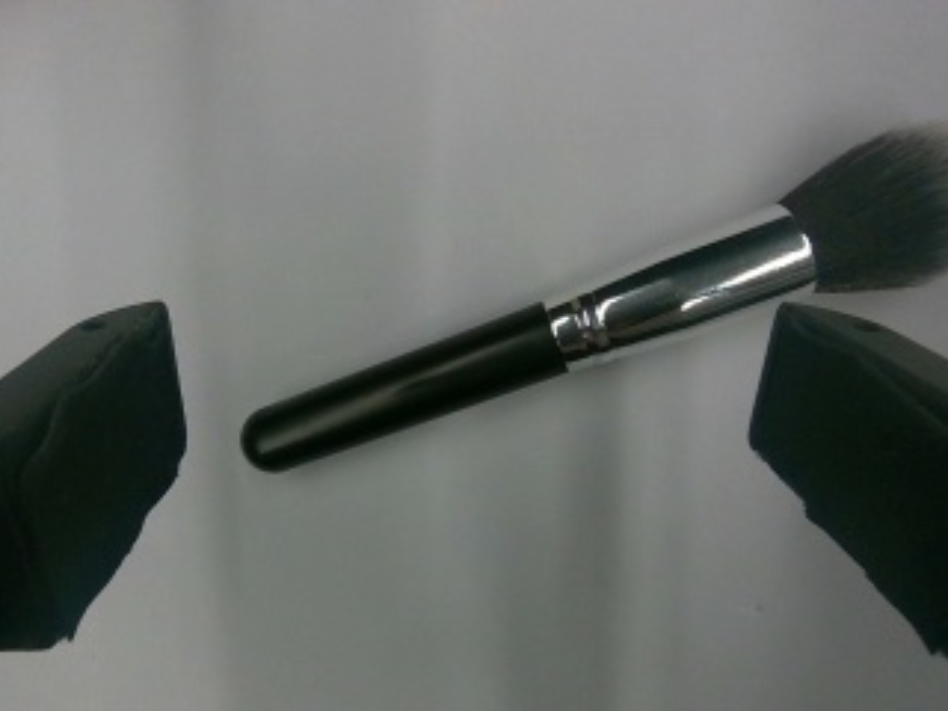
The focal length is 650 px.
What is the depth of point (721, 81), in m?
0.14
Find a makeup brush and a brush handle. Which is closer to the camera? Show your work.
Makeup brush: pixel (884, 220), depth ~ 12.0 cm
Brush handle: pixel (502, 356), depth ~ 14.2 cm
Comparison: 12.0 < 14.2
Answer: makeup brush
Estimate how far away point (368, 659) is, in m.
0.17
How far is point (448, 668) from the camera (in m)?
0.17
